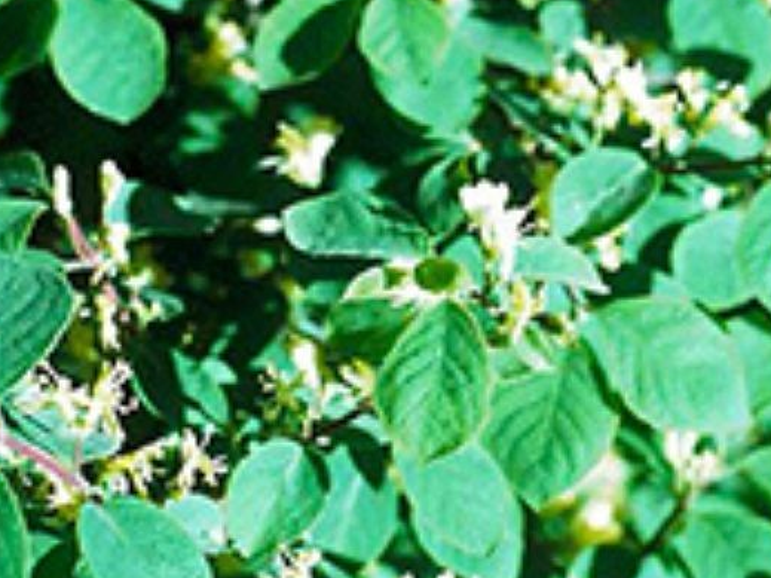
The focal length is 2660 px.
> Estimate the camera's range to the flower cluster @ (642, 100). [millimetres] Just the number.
844
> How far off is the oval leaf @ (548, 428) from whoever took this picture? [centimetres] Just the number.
77.0
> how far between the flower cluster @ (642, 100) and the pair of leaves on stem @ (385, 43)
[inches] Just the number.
3.3
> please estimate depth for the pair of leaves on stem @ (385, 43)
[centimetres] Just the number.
84.5
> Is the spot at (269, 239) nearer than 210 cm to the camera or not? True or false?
True.
